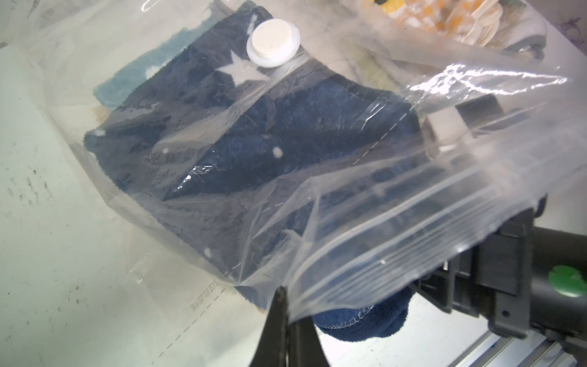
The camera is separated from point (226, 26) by 254 mm.
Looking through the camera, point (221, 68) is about 242 mm away.
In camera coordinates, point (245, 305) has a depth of 249 mm.
